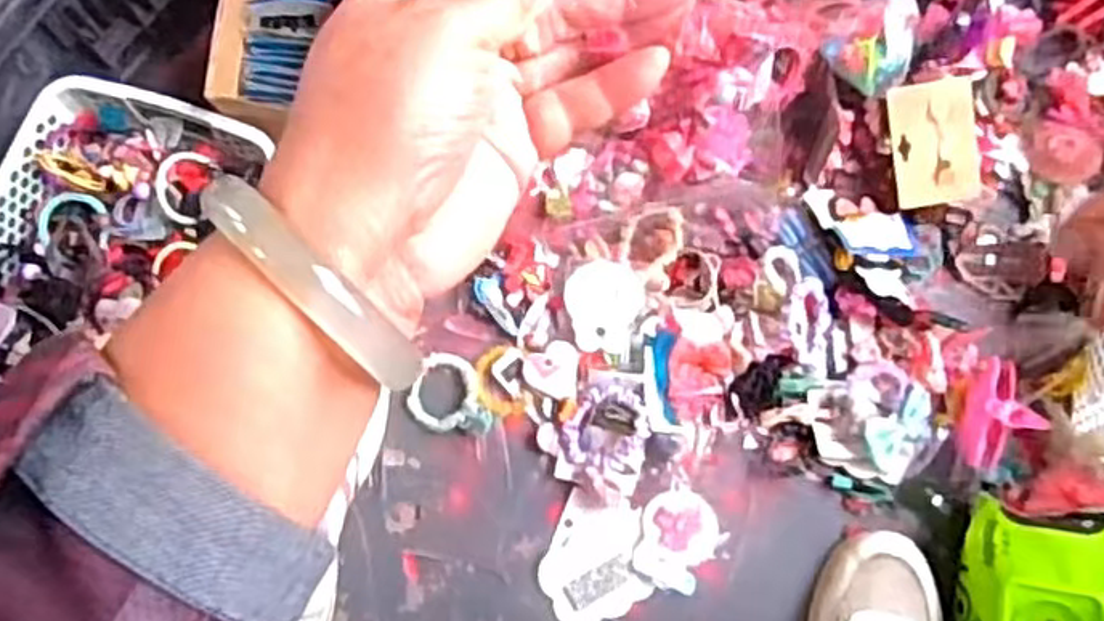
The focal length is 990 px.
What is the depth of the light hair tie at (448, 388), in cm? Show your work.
Opposite edges: (404, 407), (488, 408)
True size: about 6.6 cm
Size in the image = sqrt((488 - 404)^2 + (408 - 407)^2) = 84 px
Depth = focal length * true size / size in the image = 990 * 6.6 / 84 = 77.8 cm
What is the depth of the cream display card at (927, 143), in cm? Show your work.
Opposite edges: (933, 79), (933, 208)
True size: about 10.0 cm
Size in the image = 208 - 79 = 129 px
Depth = focal length * true size / size in the image = 990 * 10.0 / 129 = 76.7 cm
